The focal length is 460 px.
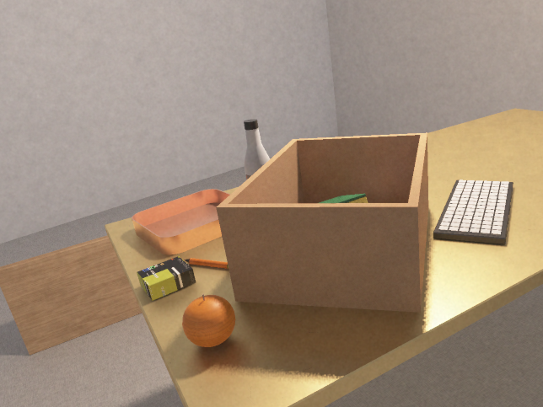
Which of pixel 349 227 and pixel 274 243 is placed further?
pixel 274 243

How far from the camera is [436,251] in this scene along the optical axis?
0.815 metres

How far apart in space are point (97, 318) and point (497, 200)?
1707 mm

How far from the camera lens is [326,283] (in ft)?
2.276

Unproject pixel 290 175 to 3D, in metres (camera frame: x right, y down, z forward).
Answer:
(0.042, -0.060, 0.992)

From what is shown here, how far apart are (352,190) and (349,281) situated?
0.392m

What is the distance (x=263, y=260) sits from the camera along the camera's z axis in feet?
2.350

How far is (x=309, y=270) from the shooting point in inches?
27.35

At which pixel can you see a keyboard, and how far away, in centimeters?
[476, 212], 89.9 centimeters

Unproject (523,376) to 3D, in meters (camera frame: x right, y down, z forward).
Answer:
(0.803, 0.553, 1.394)

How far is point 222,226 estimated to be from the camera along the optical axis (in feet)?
2.351

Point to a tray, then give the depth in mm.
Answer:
[180, 222], 1128 mm

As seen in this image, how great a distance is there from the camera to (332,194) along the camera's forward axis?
1056mm

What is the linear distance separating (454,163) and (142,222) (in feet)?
2.776

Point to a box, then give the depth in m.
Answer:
(166, 277), 0.818 m

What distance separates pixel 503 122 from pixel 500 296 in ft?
3.672

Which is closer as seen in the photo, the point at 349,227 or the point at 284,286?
the point at 349,227

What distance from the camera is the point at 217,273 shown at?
86.7 centimetres

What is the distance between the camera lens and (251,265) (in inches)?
28.64

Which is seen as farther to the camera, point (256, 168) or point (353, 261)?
point (256, 168)

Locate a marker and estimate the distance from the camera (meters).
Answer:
(207,263), 0.892 meters
